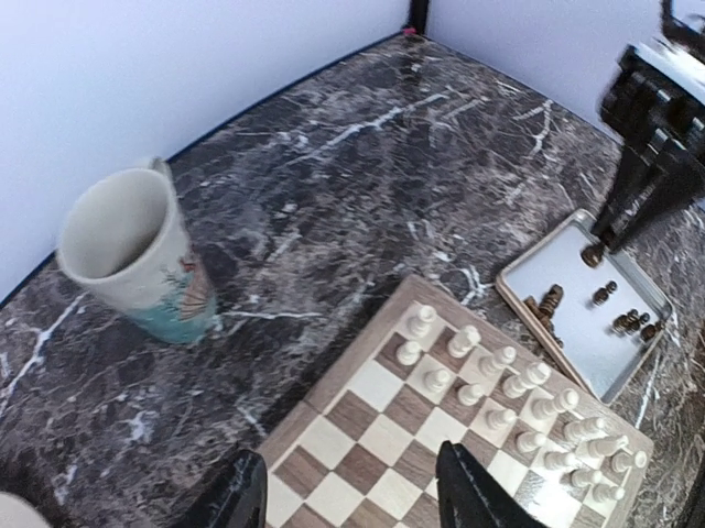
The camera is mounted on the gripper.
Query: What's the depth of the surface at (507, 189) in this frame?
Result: Roughly 40.8 centimeters.
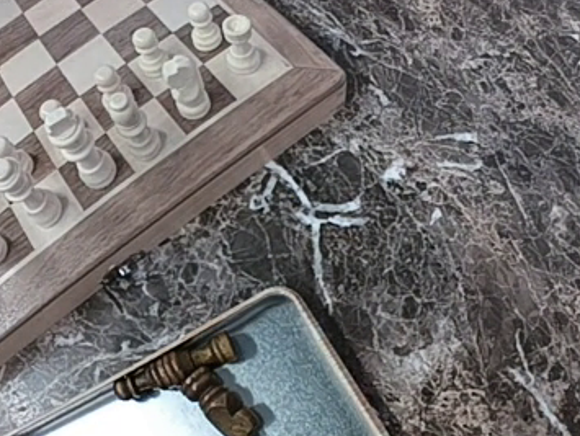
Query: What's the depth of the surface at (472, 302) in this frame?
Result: Roughly 25.3 centimeters.
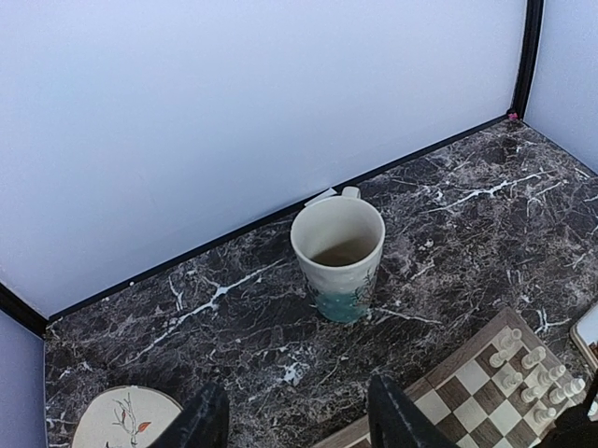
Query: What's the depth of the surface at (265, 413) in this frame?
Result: Roughly 32.3 centimeters.
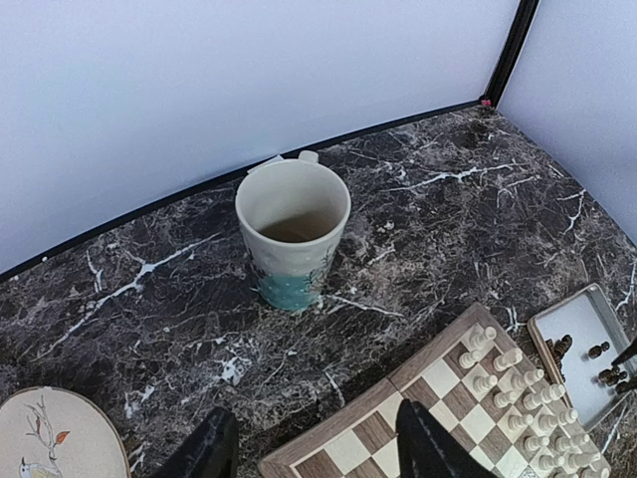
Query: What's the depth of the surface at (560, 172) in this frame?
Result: Roughly 54.8 centimeters.
